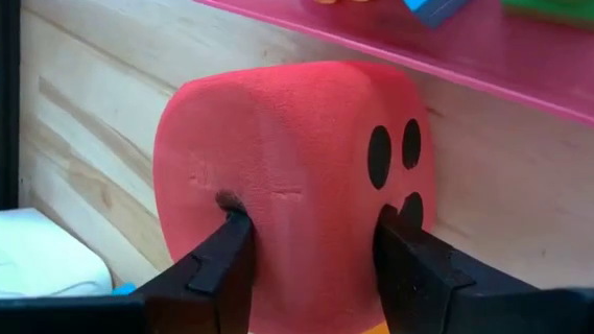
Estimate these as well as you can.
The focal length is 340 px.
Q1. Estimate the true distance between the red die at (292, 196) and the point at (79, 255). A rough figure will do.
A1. Around 0.27 m.

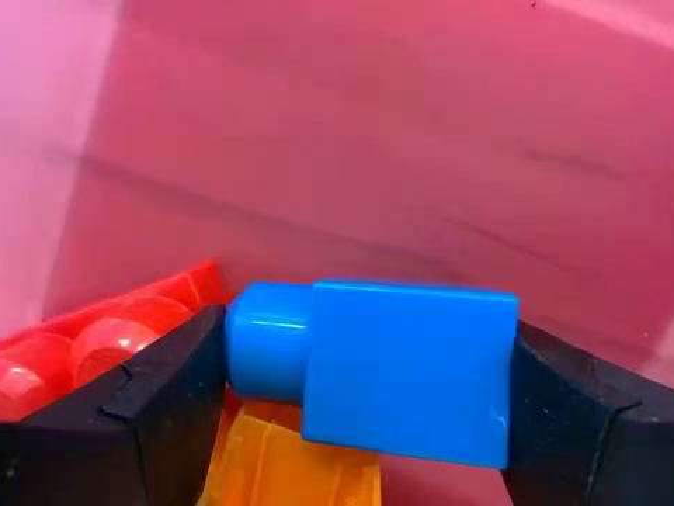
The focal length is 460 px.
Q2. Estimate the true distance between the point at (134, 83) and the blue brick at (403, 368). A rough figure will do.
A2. Around 0.10 m.

